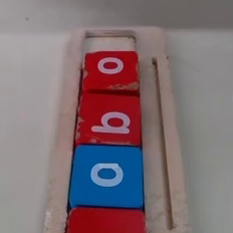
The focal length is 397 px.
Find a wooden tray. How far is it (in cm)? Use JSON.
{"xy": [55, 167], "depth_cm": 18.9}
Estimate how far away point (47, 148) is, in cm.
20.3
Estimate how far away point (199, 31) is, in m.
0.262
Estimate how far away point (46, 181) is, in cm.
18.8
